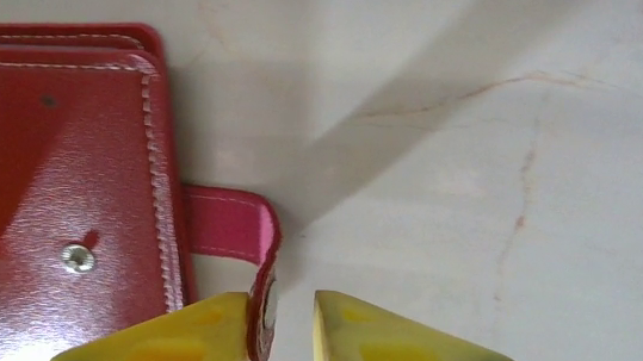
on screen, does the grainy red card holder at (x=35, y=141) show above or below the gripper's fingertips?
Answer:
above
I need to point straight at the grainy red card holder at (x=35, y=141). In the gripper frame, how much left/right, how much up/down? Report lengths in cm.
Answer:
5.4 centimeters to the left, 2.8 centimeters up
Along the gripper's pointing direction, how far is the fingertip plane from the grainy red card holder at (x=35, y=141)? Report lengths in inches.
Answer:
~0.9 inches
